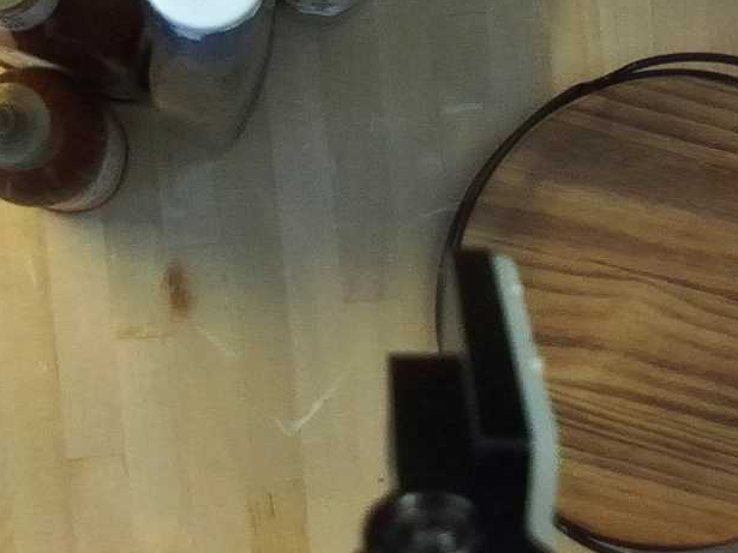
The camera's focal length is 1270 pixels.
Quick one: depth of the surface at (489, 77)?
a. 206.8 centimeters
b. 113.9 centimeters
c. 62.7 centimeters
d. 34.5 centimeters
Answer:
c.
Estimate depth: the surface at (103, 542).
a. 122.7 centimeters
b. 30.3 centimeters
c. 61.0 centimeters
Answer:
c.
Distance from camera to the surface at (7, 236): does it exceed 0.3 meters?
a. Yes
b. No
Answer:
a.
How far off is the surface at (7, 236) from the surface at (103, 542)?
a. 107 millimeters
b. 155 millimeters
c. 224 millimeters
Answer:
b.
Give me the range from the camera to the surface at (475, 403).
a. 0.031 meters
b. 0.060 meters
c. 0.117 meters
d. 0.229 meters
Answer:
c.
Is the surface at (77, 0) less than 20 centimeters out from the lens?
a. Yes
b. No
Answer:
b.
